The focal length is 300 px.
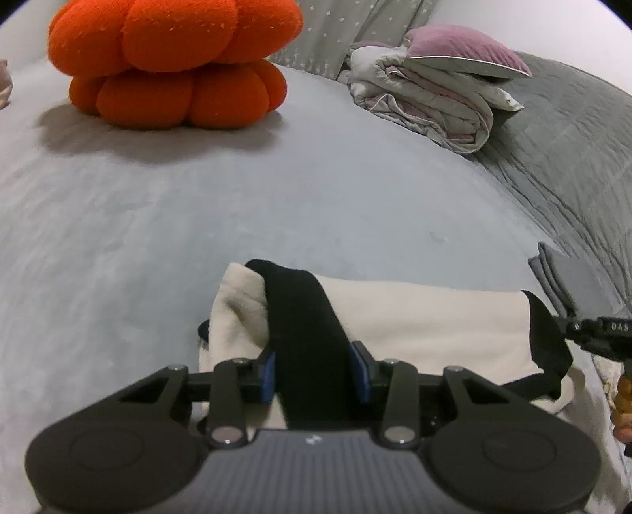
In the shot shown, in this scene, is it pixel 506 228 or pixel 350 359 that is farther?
pixel 506 228

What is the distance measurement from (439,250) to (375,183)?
13.7cm

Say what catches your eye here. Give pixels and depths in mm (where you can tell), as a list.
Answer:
- pale grey bed (157, 237): 194 mm
- orange plush cushion (169, 59): 217 mm
- cream garment (415, 316): 192 mm
- rolled quilt (435, 103): 805 mm
- black band (300, 308)

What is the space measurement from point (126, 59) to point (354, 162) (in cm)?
35.3

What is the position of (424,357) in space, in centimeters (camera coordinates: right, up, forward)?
(7.2, -5.2, 18.1)

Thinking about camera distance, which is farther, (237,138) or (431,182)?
(431,182)

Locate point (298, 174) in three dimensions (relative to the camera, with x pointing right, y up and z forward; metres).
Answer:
(-0.019, 0.123, 0.337)

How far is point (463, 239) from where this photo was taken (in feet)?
1.285

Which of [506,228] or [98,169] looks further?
[506,228]

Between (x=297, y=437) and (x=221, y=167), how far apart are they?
29.3 cm

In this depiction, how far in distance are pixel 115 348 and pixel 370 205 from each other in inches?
11.99

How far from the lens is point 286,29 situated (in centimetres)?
26.4

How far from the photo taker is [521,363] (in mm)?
205

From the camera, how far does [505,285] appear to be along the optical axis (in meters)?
0.350

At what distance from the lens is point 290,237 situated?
0.249m

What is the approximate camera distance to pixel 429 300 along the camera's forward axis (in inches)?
8.34

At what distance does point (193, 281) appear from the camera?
0.598 feet

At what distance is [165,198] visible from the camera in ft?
0.742
